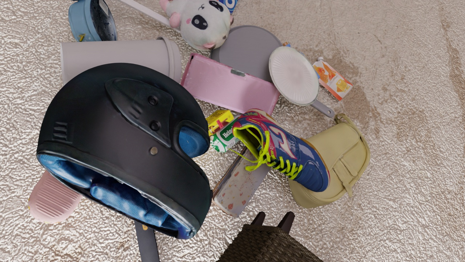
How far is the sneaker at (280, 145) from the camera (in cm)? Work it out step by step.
Edge pixels: (232, 125), (326, 189)
Physical span across the view ≈ 24.4 cm
Span in the image = √((326 − 232)² + (189 − 125)²) = 114 px
Focal length ≈ 330 px
Distance = focal length × physical span / span in the image = 330 × 24.4 / 114 = 70.6 cm
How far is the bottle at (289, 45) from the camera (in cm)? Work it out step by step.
Edge pixels: (284, 42), (319, 76)
Physical span across the view ≈ 13.0 cm
Span in the image = √((319 − 284)² + (76 − 42)²) = 49 px
Distance = focal length × physical span / span in the image = 330 × 13.0 / 49 = 87.6 cm
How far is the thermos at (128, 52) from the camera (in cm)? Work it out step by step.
Edge pixels: (60, 61), (181, 59)
Physical span across the view ≈ 24.9 cm
Span in the image = √((181 − 60)² + (61 − 59)²) = 121 px
Distance = focal length × physical span / span in the image = 330 × 24.9 / 121 = 67.9 cm
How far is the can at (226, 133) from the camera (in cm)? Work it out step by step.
Edge pixels: (210, 139), (239, 116)
Physical span across the view ≈ 8.7 cm
Span in the image = √((239 − 210)² + (139 − 116)²) = 37 px
Distance = focal length × physical span / span in the image = 330 × 8.7 / 37 = 77.6 cm
